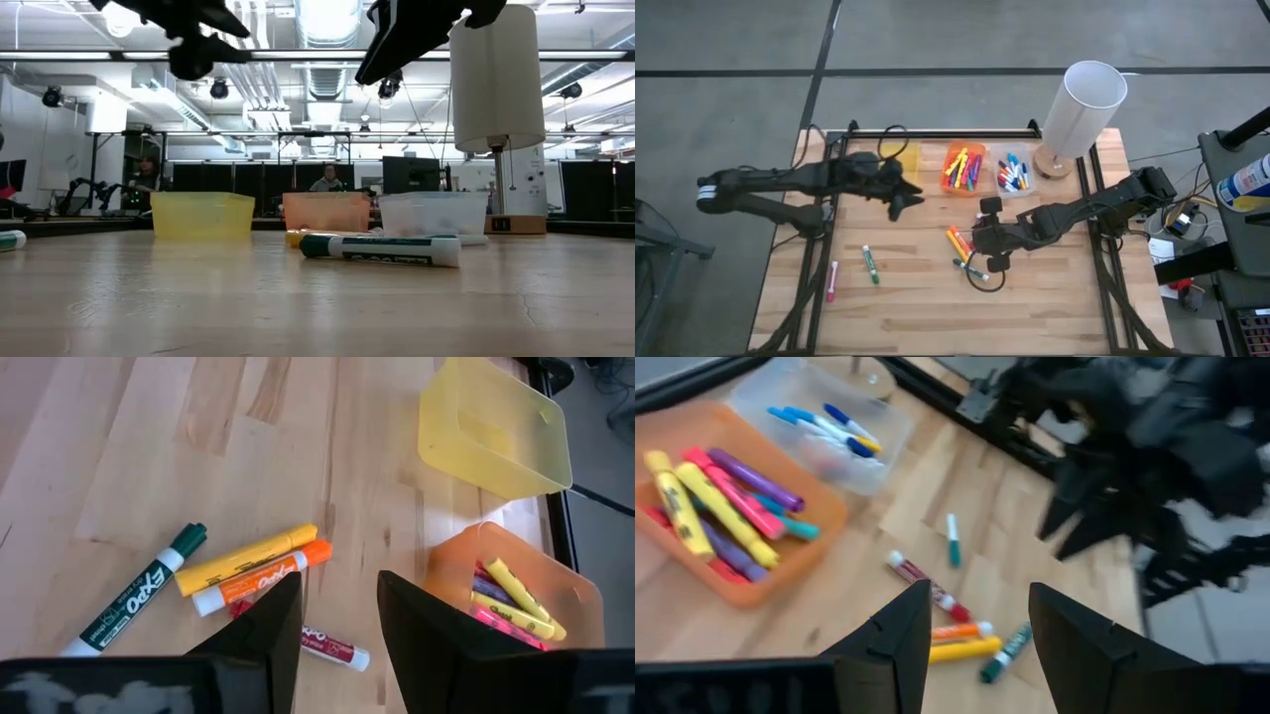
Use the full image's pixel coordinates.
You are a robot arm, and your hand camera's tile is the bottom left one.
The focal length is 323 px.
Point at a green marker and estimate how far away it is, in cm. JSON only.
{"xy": [134, 600], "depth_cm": 20.9}
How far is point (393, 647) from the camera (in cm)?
10.0
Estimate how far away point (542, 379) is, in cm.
52.2
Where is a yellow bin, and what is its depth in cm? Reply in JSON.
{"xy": [497, 426], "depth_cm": 45.3}
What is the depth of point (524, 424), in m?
0.44
